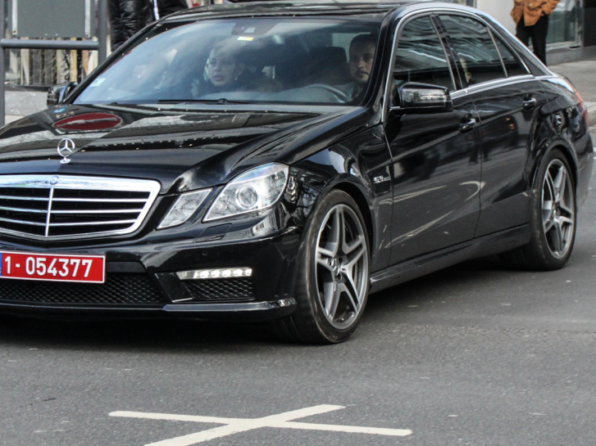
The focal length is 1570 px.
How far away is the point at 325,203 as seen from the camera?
21.5 ft

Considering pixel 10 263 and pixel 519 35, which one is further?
pixel 519 35

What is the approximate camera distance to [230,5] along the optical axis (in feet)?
27.0

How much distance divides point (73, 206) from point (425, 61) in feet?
7.24

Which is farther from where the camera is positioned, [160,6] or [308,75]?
[160,6]

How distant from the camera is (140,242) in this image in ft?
20.4

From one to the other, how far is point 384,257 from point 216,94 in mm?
1116

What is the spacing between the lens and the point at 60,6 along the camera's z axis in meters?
10.6

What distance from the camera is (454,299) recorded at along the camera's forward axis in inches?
312

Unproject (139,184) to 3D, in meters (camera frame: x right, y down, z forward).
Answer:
(-0.63, -0.15, 6.26)

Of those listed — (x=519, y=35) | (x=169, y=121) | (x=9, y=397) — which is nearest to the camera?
(x=9, y=397)

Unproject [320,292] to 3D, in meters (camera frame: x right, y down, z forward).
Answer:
(0.10, 0.29, 6.65)

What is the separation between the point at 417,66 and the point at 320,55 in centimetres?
52

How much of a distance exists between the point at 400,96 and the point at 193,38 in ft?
3.99

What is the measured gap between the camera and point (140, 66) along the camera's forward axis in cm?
778

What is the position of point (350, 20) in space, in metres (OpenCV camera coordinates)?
(0.26, -0.99, 7.63)

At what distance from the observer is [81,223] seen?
6325 mm

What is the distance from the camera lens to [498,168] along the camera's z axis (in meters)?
8.08

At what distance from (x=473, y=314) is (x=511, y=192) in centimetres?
100

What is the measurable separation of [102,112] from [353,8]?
1.41 meters

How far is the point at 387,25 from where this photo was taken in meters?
7.59

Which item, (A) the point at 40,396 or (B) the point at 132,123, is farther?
(B) the point at 132,123

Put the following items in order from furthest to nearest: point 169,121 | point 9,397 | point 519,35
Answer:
point 519,35
point 169,121
point 9,397
